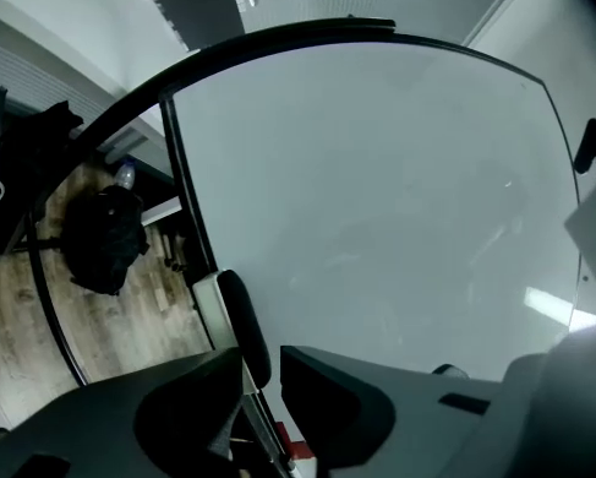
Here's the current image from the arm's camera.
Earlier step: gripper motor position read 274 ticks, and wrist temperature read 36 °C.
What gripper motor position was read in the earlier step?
The gripper motor position was 274 ticks.

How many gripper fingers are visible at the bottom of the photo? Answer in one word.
Two

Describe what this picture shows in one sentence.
A gripper with two dark fingers is in front of a large, mostly blank white board with a dark edge, with a black bag and a bottle on a wood-look floor to the left.

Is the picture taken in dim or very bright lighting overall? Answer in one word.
Dim

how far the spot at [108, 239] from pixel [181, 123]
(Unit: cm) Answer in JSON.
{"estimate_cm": 55.1}

